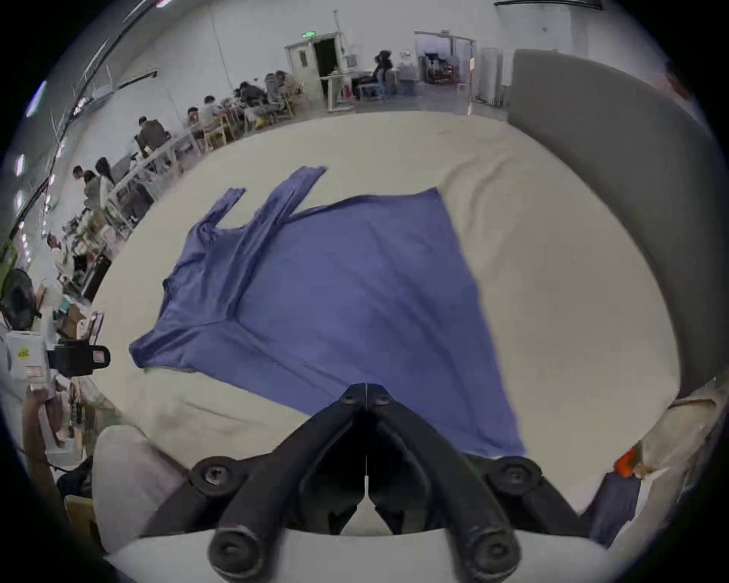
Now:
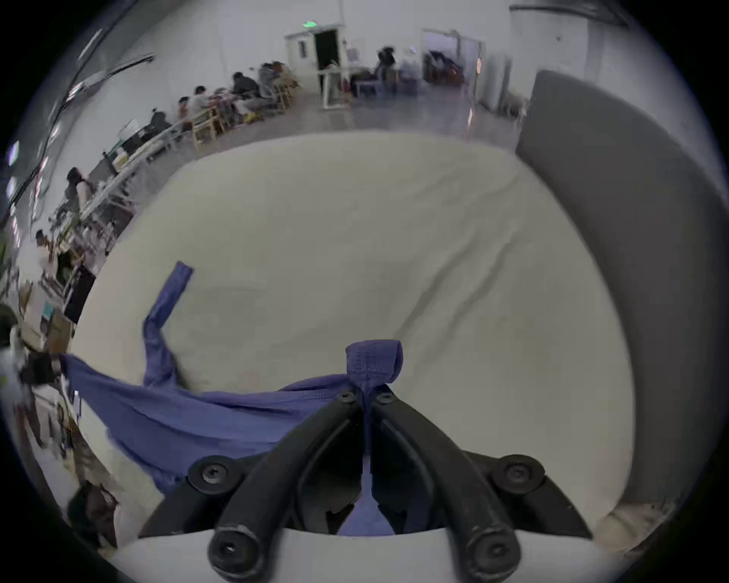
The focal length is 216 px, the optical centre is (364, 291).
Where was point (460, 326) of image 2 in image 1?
[485, 196]
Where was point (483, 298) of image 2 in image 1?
[498, 186]
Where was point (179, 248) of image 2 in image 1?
[225, 186]
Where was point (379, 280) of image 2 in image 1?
[415, 174]
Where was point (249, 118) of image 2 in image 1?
[258, 124]
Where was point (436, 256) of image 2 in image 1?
[455, 164]
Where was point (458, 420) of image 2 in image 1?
[506, 250]
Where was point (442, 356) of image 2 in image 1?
[477, 210]
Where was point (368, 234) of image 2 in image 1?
[399, 155]
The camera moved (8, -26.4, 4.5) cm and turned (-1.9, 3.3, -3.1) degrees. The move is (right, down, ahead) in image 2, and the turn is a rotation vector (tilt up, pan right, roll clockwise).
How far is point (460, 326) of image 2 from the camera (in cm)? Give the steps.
In image 1: (485, 196)
Lens distortion: too large to triangulate
Estimated depth ≈ 35.2 cm
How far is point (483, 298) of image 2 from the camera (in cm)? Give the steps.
In image 1: (498, 186)
Lens distortion: too large to triangulate
Estimated depth ≈ 37.8 cm
